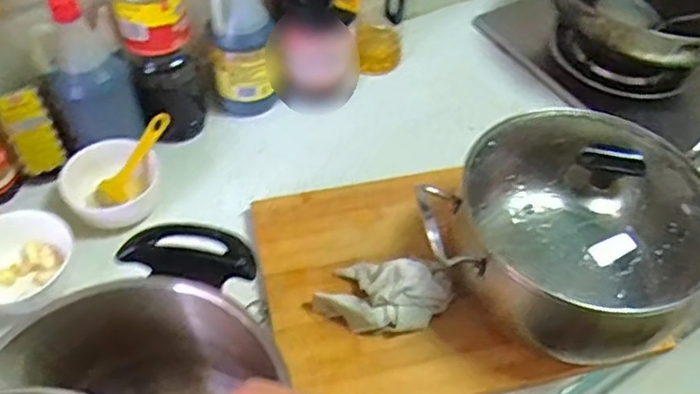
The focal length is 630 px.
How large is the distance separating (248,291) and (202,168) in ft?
0.678

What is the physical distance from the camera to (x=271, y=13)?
75.9 centimetres

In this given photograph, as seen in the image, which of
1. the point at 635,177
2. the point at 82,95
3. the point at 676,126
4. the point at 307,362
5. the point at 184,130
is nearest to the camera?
the point at 635,177

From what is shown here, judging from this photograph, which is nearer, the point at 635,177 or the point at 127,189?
the point at 635,177

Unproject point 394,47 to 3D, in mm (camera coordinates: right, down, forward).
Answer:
(62, -206, 872)

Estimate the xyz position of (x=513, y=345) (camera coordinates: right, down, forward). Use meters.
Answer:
(0.163, 0.147, 0.630)

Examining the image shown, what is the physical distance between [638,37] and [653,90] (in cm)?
13.8

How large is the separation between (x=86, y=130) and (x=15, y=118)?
7.6 centimetres

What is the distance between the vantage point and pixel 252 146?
2.720 feet

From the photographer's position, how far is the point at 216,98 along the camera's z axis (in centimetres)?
80.8

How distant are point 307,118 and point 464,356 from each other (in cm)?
36.8

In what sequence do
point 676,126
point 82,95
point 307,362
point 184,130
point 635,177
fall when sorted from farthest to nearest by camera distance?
point 676,126
point 184,130
point 82,95
point 307,362
point 635,177

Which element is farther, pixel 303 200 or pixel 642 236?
pixel 303 200

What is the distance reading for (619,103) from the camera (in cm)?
89.7

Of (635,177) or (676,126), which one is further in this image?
(676,126)

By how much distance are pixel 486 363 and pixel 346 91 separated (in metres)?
0.394

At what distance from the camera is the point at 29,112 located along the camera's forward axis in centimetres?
67.5

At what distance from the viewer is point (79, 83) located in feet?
2.272

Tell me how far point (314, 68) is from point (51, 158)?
12.92 inches

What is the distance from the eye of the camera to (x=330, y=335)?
2.067ft

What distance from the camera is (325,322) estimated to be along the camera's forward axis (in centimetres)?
64.0

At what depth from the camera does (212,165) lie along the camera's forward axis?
0.817 meters

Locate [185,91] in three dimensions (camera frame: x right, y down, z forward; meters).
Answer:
(-0.197, -0.127, 0.763)
